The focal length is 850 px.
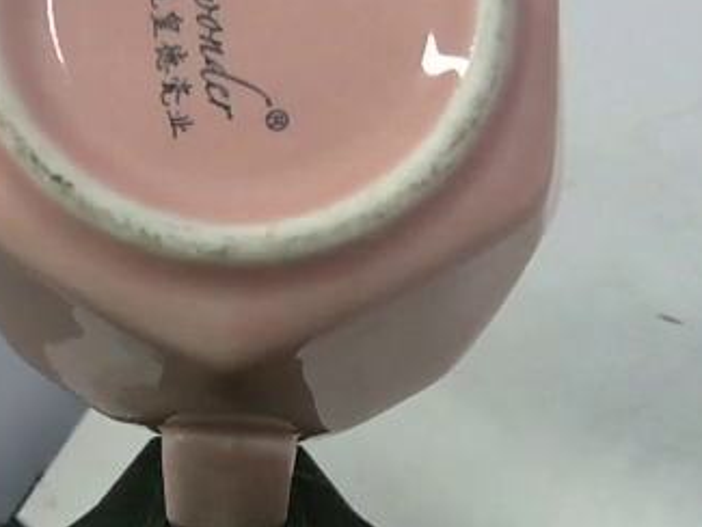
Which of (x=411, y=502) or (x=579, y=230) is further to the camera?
(x=579, y=230)

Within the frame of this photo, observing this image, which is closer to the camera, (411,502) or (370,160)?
(370,160)

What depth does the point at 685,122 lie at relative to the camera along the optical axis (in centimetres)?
55.8

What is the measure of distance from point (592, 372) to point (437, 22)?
0.431 m

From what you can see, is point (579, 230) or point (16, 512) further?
point (16, 512)

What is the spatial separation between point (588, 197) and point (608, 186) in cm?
1.3

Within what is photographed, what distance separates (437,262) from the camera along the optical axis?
0.301 feet

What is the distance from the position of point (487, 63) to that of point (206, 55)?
2.9cm

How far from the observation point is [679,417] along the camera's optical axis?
45.7 centimetres

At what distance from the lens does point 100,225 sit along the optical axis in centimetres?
8.6

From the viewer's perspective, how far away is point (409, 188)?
0.288ft

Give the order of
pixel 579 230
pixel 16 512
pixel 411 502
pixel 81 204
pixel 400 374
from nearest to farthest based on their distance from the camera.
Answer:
pixel 81 204 < pixel 400 374 < pixel 411 502 < pixel 579 230 < pixel 16 512

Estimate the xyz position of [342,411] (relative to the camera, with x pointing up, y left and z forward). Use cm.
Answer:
(-2.0, 0.1, 11.2)

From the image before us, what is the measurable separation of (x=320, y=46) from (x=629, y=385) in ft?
1.401

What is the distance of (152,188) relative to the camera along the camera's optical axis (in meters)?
0.087

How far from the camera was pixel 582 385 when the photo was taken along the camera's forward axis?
49.3 cm

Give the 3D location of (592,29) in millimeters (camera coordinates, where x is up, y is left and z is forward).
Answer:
(163, -168, 642)

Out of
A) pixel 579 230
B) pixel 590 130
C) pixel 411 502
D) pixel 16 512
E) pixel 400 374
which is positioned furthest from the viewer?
pixel 16 512

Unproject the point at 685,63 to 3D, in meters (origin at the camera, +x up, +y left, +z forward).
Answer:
(0.125, -0.210, 0.584)

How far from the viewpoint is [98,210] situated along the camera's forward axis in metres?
0.086

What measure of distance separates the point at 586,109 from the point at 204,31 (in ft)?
1.788

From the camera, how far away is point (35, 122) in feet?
0.285
